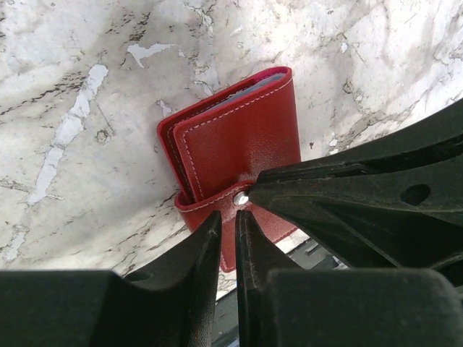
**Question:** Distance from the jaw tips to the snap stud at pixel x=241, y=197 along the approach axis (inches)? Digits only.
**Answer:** 0.6

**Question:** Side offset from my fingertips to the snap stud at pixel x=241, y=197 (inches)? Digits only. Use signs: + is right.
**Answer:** +0.2

